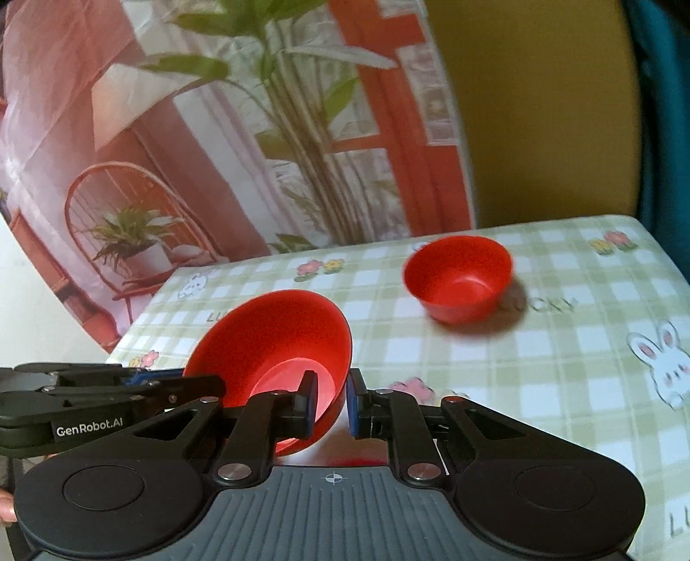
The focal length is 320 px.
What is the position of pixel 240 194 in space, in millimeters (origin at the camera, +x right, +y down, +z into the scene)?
(-161, -194, 542)

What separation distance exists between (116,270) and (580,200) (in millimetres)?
1042

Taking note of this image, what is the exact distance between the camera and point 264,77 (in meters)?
0.37

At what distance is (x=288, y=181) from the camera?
0.51 m

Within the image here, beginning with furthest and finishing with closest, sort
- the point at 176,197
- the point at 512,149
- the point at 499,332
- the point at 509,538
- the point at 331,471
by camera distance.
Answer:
1. the point at 176,197
2. the point at 512,149
3. the point at 499,332
4. the point at 331,471
5. the point at 509,538

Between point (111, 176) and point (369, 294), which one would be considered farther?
point (111, 176)

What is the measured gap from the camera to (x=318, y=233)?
0.58 metres

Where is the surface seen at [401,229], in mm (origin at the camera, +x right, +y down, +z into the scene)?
(117, -121, 518)

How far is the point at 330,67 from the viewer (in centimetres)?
35.0

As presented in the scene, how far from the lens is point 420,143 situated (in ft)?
1.32

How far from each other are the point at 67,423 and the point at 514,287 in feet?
1.32

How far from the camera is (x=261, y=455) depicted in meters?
0.06

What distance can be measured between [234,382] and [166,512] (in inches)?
6.85

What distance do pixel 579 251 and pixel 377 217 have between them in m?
0.32

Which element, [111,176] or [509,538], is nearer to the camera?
[509,538]

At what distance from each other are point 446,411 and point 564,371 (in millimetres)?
231

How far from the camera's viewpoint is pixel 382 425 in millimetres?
94

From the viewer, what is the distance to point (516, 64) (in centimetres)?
28.5

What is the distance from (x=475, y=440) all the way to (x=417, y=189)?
1.476 feet

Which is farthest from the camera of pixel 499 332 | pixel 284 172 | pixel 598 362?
pixel 284 172

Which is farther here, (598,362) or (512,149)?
(512,149)

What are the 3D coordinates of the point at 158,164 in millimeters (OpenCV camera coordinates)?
(-320, -256, 500)

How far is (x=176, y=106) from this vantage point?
41.2 cm
